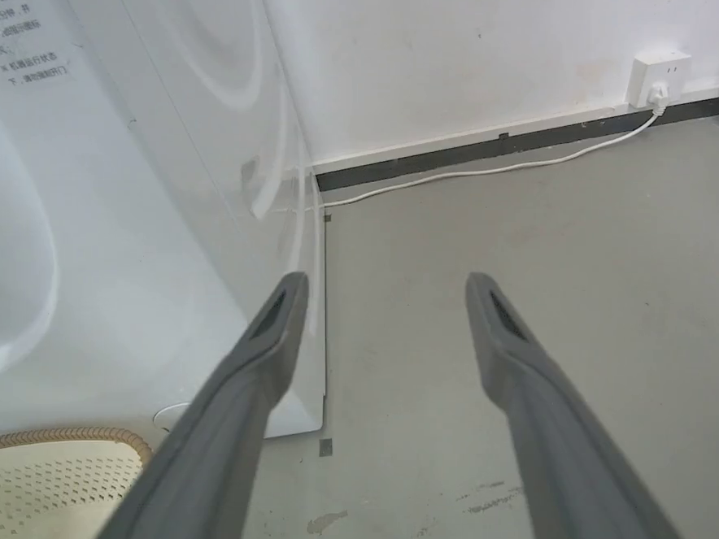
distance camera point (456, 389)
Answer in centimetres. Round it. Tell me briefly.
Around 51 centimetres.
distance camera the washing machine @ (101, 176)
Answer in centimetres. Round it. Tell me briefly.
Around 22 centimetres.
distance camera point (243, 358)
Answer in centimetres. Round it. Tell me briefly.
Around 8 centimetres.
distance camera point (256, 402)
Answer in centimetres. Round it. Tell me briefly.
Around 8 centimetres.
